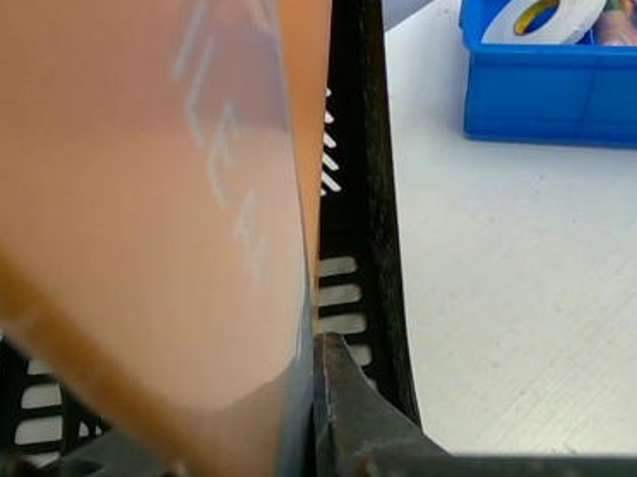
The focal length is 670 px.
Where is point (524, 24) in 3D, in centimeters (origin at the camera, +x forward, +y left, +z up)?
(55.1, -16.7, 17.2)

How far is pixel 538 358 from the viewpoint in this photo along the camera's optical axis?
40.4cm

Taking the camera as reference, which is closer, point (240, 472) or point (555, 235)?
point (240, 472)

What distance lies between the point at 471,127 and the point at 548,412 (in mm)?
232

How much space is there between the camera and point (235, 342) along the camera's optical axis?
85mm

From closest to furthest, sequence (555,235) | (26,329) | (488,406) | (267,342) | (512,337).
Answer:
(26,329), (267,342), (488,406), (512,337), (555,235)

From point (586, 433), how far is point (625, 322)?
3.21 inches

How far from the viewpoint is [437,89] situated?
1.871 feet

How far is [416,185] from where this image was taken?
0.503 meters

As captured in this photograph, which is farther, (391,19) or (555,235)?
(391,19)

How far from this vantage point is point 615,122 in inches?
19.27

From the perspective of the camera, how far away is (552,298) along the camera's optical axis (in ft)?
1.408

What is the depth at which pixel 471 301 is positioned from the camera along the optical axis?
43.4 centimetres

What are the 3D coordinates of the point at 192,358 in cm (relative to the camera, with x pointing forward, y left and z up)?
(7.3, 1.4, -1.3)

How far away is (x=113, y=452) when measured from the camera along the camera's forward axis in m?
0.079

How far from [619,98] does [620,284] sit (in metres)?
0.135

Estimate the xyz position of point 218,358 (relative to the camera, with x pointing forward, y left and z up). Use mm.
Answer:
(80, 12, -14)

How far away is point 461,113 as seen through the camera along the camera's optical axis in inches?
21.59

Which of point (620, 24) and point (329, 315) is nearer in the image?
point (329, 315)

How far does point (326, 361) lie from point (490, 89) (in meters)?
0.408

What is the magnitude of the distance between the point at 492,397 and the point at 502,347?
3.5 centimetres

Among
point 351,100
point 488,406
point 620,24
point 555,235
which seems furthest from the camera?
point 620,24

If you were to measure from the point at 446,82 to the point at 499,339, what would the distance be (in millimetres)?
251
